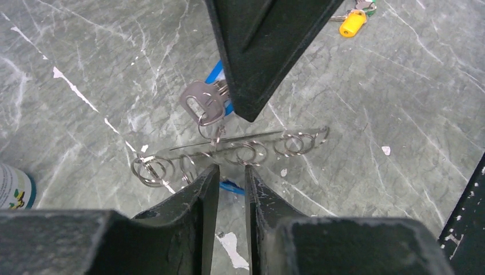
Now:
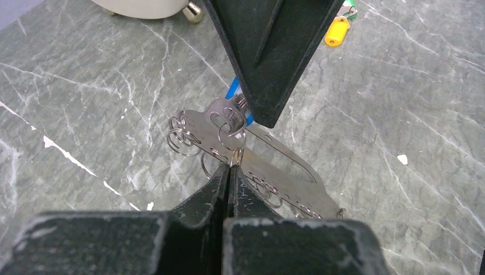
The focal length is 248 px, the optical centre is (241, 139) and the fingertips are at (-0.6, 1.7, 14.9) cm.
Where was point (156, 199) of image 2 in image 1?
[152, 142]
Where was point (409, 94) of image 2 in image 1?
[407, 94]
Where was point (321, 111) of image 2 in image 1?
[321, 93]
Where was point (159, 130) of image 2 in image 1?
[165, 82]
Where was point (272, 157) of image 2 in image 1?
[266, 125]
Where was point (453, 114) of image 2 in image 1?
[442, 120]
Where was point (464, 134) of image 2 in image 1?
[447, 139]
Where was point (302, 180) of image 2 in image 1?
[289, 150]
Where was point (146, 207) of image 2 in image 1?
[141, 148]
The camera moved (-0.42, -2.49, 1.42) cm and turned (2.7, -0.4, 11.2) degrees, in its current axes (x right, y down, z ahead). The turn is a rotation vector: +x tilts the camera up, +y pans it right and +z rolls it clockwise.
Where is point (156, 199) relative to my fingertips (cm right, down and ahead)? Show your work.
In image 1: (152, 142)
Lens distortion: small
Corrected for the turn = (152, 142) rotated by (-2.7, 0.4, -11.2) degrees = (157, 171)
Parallax in y = 171 - 199 = -28 px
Pixels from centre = 171 - 139 = 32 px
Depth = (focal length * move down - pixels from centre * move ahead) / parallax = (248 * (-2.49) - 32 * 1.42) / (-28) = (-617.52 - 45.44) / (-28) = -662.96 / (-28) = 23.7 cm
Right of the camera = (x - centre x) * depth / focal length = (156 - 241) * 23.7 / 248 = -8.1 cm
Down from the camera = (y - centre y) * depth / focal length = (199 - 139) * 23.7 / 248 = 5.7 cm
Offset = (right, down, depth) - fingertips = (-8.1, 5.7, 23.7) - (-0.6, 1.7, 14.9) = (-7.5, 4.0, 8.8) cm
Would closing now pinch that exact spot? no
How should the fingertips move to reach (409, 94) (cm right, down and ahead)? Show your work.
In image 1: (407, 94)
Lens distortion: small
Corrected for the turn = (407, 94) rotated by (-2.7, 0.4, -11.2) degrees = (397, 74)
Parallax in y = 74 - 94 = -20 px
Pixels from centre = 74 - 139 = -65 px
Depth = (focal length * move down - pixels from centre * move ahead) / parallax = (248 * (-2.49) - (-65) * 1.42) / (-20) = (-617.52 - (-92.3)) / (-20) = -525.22 / (-20) = 26.3 cm
Right of the camera ~ 18.1 cm
Down from the camera ~ -4.8 cm
Offset = (right, down, depth) - fingertips = (18.1, -4.8, 26.3) - (-0.6, 1.7, 14.9) = (18.7, -6.5, 11.4) cm
Would closing now pinch that exact spot? no
